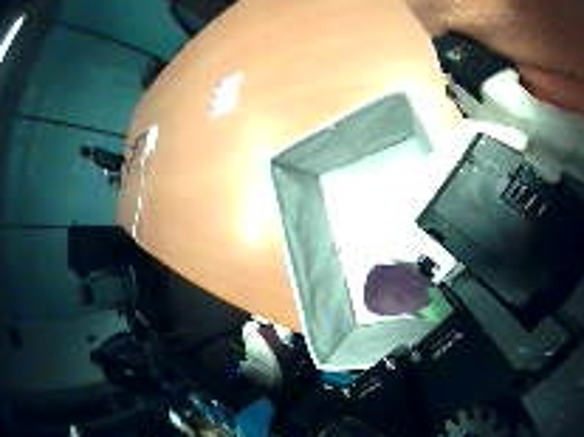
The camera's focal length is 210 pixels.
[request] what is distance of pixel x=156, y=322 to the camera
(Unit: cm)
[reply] 351.2 cm
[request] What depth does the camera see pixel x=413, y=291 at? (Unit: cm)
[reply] 25.2 cm
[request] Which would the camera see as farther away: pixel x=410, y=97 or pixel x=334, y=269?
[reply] pixel x=334, y=269
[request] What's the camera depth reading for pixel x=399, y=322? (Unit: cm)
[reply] 32.7 cm
